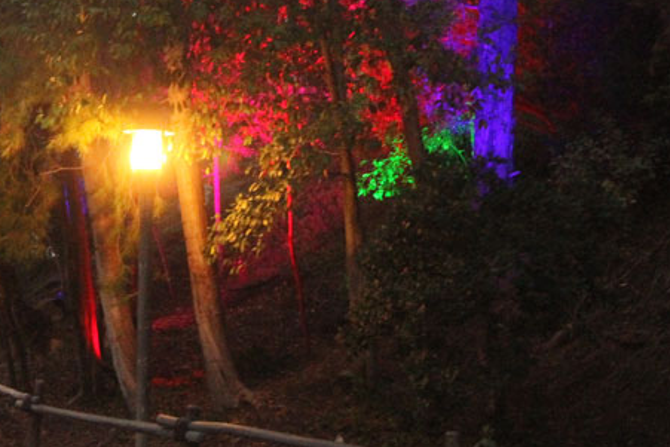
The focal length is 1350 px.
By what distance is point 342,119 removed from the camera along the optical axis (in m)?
11.0

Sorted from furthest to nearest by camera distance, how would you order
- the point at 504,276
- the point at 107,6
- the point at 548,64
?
the point at 548,64, the point at 107,6, the point at 504,276

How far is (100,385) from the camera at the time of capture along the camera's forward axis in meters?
17.6

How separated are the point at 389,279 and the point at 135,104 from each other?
11.1 ft

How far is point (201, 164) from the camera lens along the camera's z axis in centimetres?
1559

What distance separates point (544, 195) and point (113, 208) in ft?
21.1

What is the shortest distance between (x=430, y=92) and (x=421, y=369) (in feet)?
10.5

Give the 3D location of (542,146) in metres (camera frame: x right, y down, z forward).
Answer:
(2.66, -1.01, 17.72)

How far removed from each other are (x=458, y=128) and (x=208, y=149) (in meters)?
2.29

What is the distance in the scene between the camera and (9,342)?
19228 millimetres

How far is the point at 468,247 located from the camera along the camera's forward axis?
9.51 metres

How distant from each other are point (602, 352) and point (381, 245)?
331 cm

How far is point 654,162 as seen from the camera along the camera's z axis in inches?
597

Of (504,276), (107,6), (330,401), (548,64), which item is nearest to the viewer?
(504,276)

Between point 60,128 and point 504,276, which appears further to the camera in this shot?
point 60,128

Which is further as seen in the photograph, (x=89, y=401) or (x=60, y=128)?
(x=89, y=401)

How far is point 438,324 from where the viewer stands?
955 cm

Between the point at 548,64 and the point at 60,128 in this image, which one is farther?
the point at 548,64

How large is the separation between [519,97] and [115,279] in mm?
5518

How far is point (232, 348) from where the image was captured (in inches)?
685

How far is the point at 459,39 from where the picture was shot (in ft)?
40.1

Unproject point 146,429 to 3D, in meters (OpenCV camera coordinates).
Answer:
(-1.26, 1.38, 8.98)

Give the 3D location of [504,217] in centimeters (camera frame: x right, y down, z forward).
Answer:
(118, -5, 964)
